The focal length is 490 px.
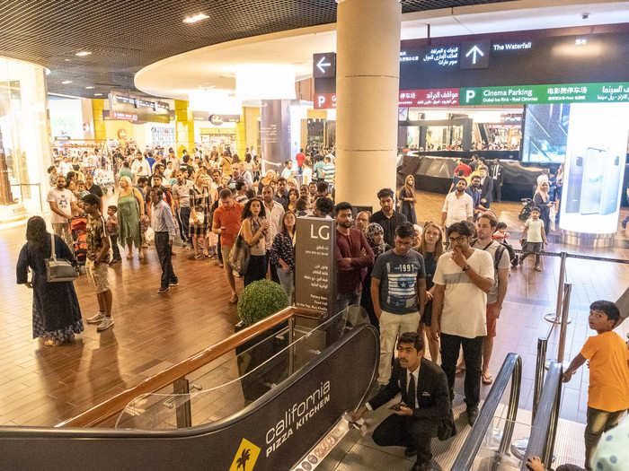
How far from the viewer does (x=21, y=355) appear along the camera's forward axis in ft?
18.6

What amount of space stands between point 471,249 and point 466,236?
16cm

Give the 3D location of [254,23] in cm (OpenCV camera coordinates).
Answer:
(-116, -412, 955)

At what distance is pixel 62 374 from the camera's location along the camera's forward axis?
5.22 m

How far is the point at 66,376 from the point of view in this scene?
518 centimetres

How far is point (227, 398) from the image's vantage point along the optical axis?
9.53ft

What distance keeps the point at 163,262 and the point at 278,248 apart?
2752mm

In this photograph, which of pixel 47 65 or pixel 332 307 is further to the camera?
pixel 47 65

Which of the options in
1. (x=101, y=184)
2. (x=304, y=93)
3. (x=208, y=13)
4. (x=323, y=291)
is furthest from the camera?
(x=304, y=93)

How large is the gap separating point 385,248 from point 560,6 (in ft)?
15.0

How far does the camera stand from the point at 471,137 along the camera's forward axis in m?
26.8

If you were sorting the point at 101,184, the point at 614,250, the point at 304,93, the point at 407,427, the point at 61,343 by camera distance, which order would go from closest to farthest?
the point at 407,427 < the point at 61,343 < the point at 614,250 < the point at 101,184 < the point at 304,93

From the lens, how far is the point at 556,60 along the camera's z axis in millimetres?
7211

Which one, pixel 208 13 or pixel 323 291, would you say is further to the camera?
pixel 208 13

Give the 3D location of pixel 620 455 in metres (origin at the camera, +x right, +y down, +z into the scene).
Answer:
(0.93, 0.67, 1.49)

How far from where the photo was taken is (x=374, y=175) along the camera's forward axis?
7.25 meters

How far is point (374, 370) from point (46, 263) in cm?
387

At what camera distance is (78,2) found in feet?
26.6

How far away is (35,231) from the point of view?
5.57 meters

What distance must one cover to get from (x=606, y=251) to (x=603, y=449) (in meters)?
10.7

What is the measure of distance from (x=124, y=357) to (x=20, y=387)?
1045 mm

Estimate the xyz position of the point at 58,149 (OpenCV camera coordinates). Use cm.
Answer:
(-1502, -507, 2888)

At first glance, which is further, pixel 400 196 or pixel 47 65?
pixel 47 65
